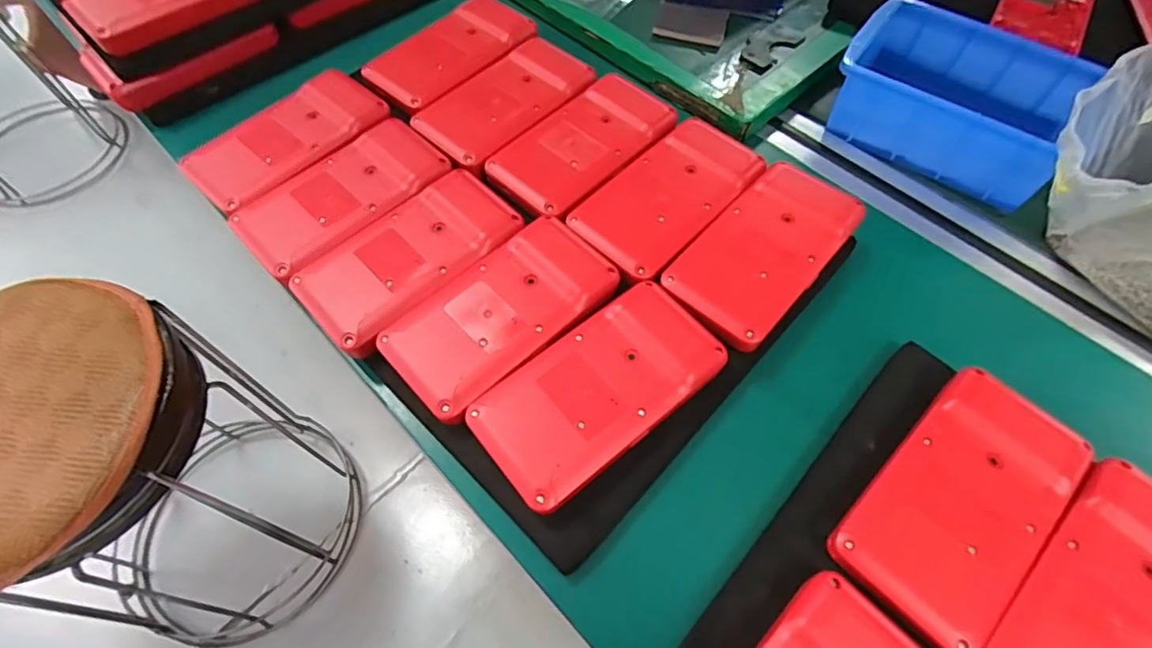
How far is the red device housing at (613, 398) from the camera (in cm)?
27.3
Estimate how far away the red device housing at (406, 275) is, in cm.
30.9
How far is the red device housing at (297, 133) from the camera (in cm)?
35.7
